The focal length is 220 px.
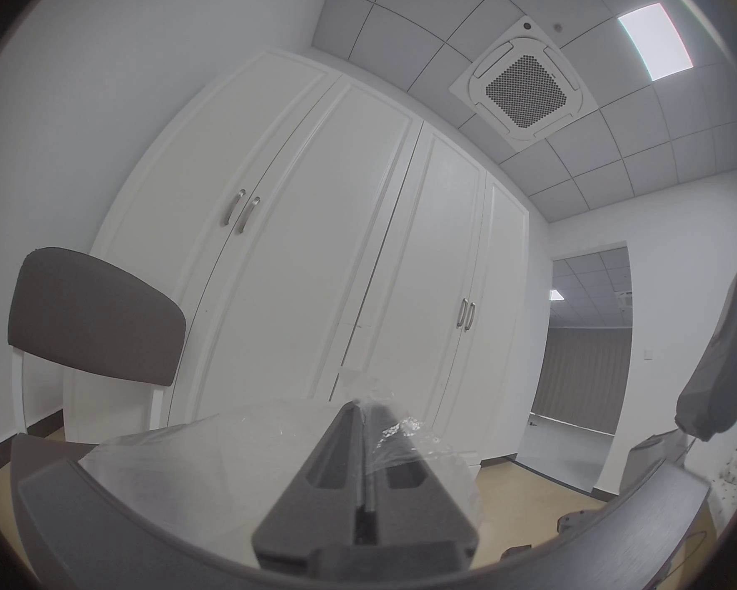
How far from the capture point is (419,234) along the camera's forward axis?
704mm

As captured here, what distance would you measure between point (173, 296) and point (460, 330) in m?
0.889

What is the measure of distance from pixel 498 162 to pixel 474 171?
158.1cm

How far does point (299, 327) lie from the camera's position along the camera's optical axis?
1.760 feet

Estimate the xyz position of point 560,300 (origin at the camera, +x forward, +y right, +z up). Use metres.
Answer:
(3.959, 4.410, -0.124)

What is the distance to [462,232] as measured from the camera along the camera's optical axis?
787mm

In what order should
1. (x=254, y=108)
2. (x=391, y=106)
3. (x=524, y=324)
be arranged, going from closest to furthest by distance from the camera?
1. (x=254, y=108)
2. (x=391, y=106)
3. (x=524, y=324)

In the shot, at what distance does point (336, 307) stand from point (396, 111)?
0.832 m

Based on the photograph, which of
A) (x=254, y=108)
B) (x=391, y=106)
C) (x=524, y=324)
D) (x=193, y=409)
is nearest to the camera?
(x=193, y=409)

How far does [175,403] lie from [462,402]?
36.42 inches

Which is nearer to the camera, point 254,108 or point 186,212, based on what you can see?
point 186,212

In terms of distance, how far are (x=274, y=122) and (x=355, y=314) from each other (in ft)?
2.158

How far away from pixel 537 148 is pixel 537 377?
2.367 metres

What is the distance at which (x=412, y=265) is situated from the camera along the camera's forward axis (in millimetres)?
684

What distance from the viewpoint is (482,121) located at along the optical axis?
60.48 inches

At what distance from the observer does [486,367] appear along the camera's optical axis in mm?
802

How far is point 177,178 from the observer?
16.58 inches

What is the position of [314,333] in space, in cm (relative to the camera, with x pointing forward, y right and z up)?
(55.1, -14.0, -10.1)

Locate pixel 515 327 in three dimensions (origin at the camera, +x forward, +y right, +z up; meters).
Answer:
(0.894, 0.689, -0.154)

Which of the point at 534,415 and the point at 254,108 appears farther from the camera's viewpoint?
the point at 534,415

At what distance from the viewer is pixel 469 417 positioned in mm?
756

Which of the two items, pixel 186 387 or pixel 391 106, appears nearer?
pixel 186 387

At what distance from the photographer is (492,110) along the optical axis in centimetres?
135.5
